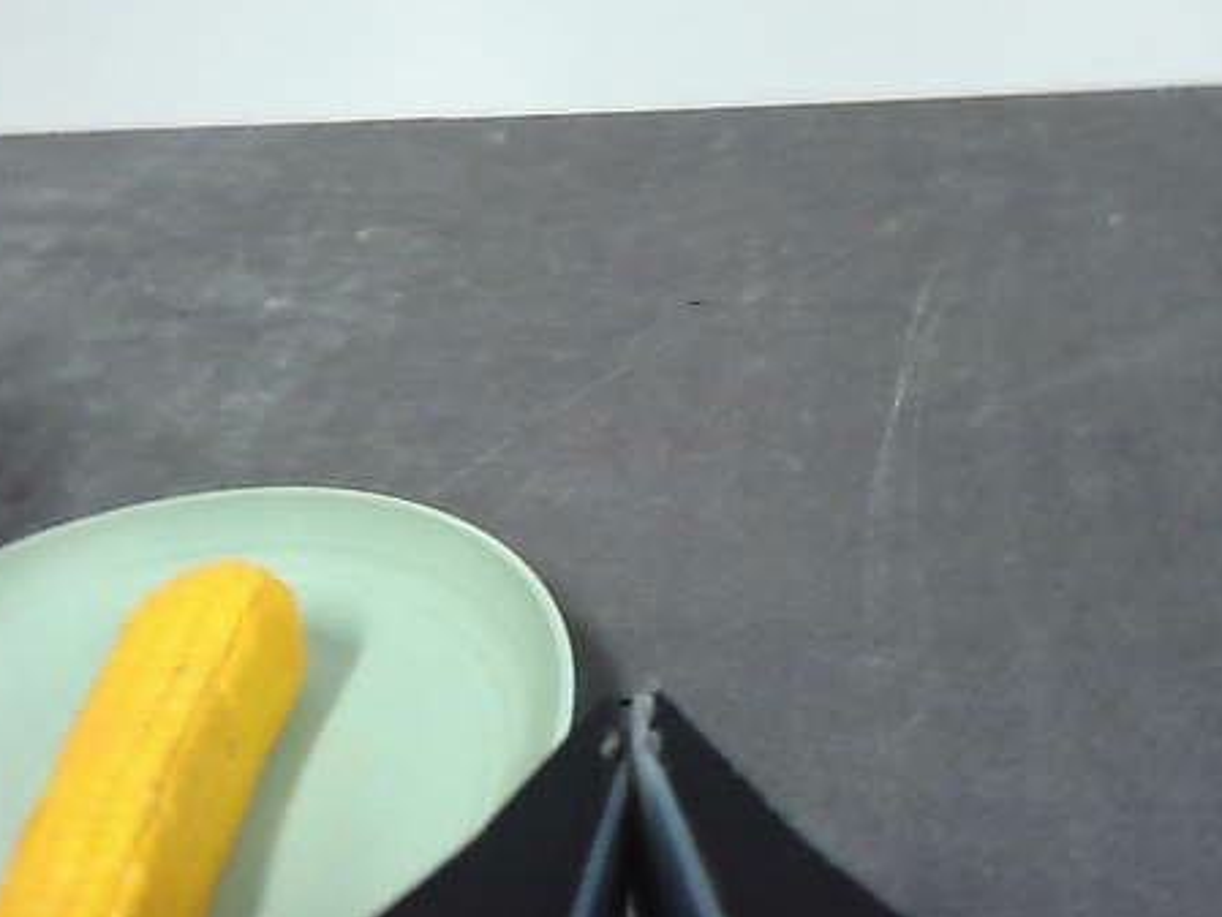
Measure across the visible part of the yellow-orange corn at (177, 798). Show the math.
Actual size: about 4.2 cm
Edge pixels: (62, 748), (241, 826)
Apparent size = sqrt((241 - 62)^2 + (826 - 748)^2) = 195 px
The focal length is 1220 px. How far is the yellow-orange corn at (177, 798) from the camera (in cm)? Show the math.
Distance from the camera = focal length * actual size / apparent size = 1220 * 4.2 / 195 = 26.3 cm
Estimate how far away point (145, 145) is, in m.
0.770
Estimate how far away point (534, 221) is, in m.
0.614
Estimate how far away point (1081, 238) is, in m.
0.545
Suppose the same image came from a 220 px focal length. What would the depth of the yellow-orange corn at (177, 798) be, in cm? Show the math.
Distance from the camera = focal length * actual size / apparent size = 220 * 4.2 / 195 = 4.7 cm
